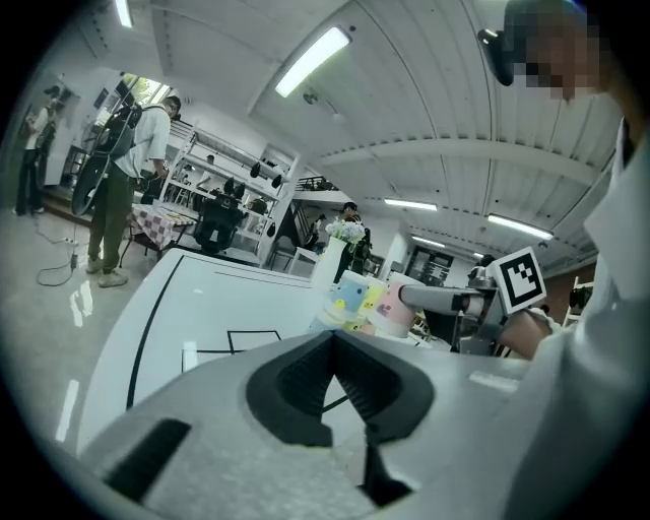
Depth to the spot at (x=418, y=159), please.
84.2 in
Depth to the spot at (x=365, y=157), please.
101.1 in
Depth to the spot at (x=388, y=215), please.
198.8 in
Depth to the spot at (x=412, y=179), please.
108.7 in
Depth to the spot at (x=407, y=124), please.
61.2 in
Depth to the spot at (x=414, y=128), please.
61.6 in
